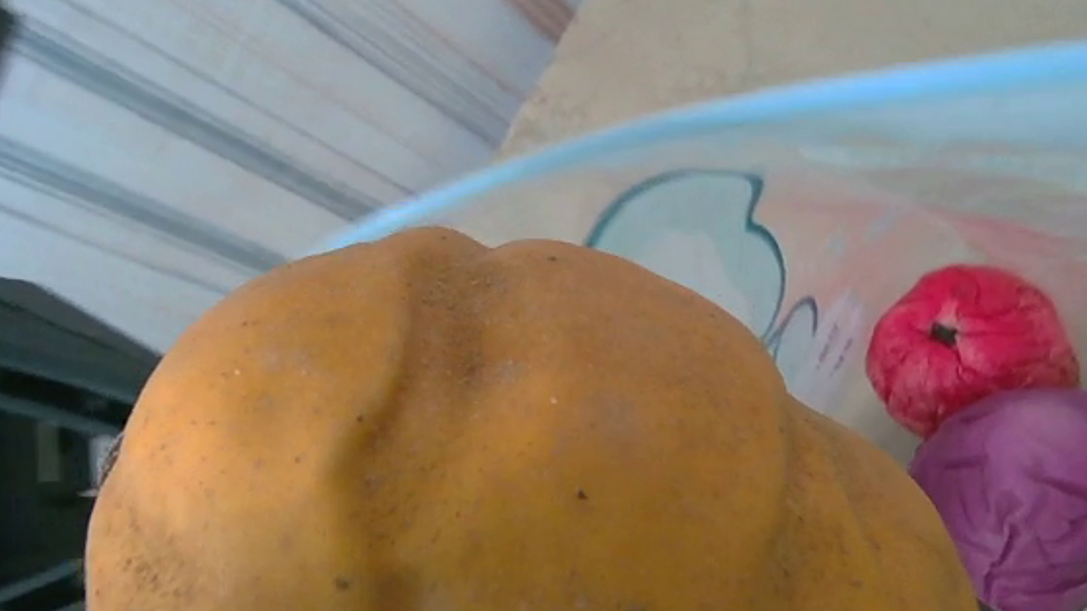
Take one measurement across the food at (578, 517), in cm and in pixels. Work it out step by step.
True size ~ 8.1 cm
Edge pixels: (94, 517), (936, 517)
Apparent size = 936 - 94 = 842 px
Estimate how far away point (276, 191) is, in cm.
58.4
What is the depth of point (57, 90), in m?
0.480
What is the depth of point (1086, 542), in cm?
20.9
